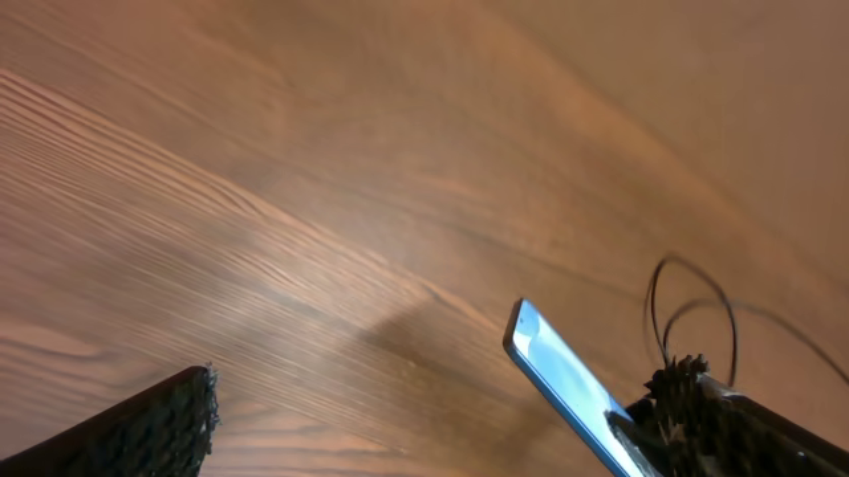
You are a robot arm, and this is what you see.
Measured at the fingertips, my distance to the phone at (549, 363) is 0.214 meters.
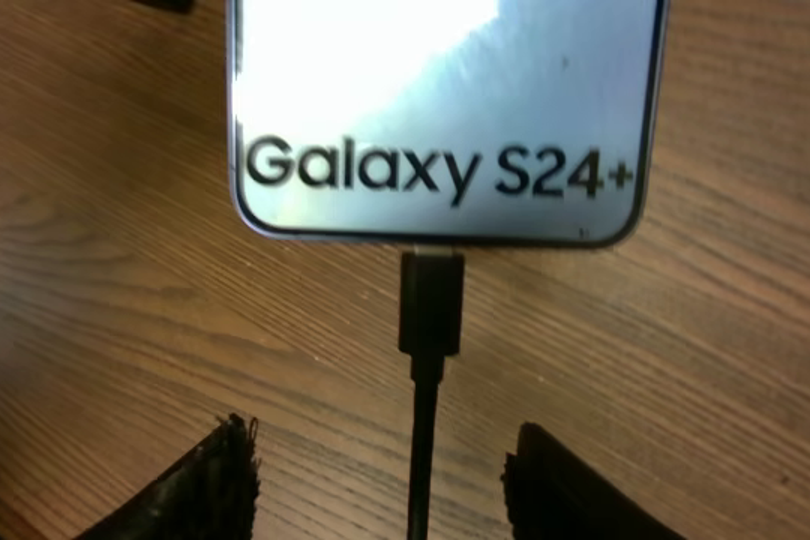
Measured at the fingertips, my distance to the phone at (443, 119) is 0.062 meters.
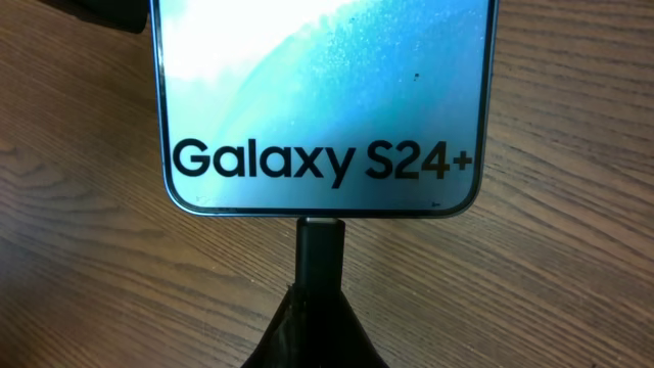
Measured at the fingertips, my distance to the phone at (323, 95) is 0.058 meters.
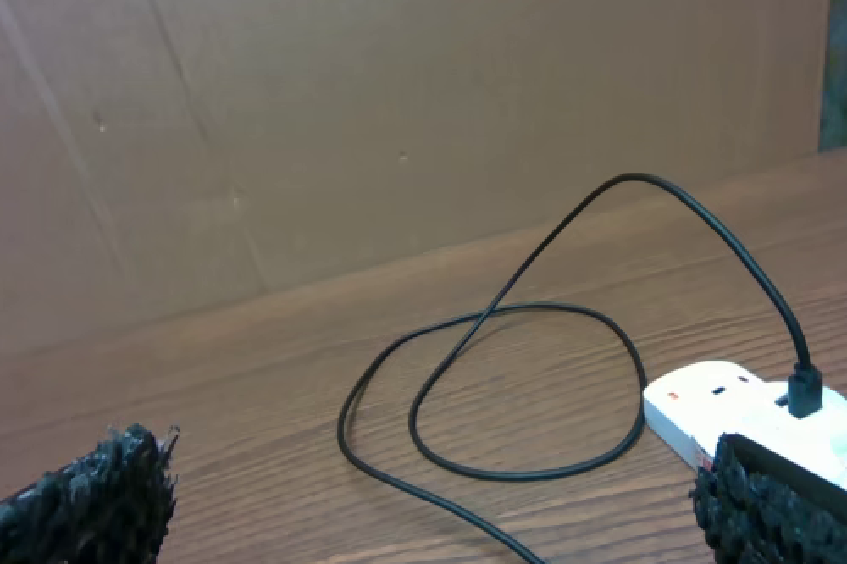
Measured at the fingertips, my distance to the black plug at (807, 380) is 0.212 meters.
